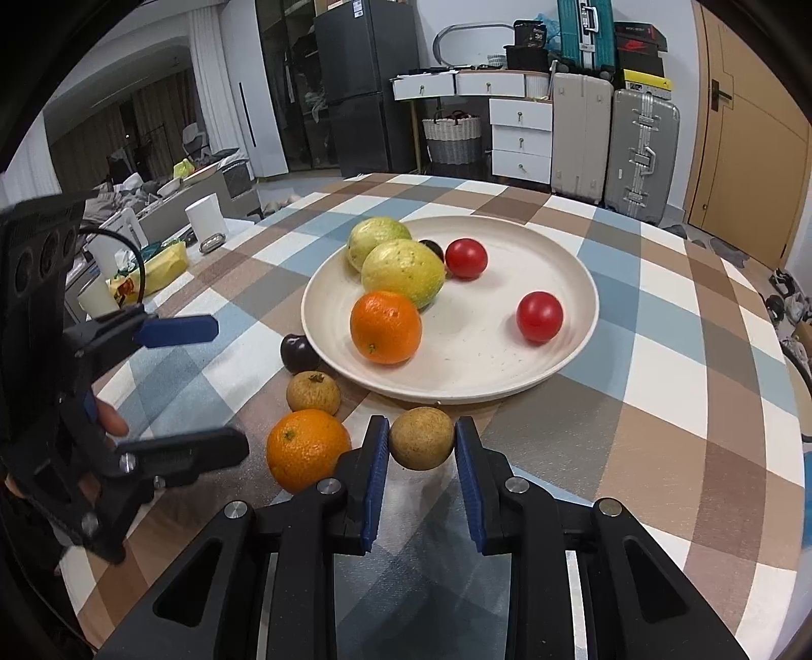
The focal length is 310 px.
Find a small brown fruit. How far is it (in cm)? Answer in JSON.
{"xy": [420, 437], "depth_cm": 10.5}
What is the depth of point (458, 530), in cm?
11.6
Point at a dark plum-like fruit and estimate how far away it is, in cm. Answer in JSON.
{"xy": [300, 352], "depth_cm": 17.2}
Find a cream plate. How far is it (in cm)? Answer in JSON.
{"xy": [568, 355], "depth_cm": 14.5}
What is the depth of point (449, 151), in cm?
196.4
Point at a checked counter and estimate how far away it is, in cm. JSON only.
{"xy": [660, 396], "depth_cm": 14.5}
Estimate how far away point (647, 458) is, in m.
0.122
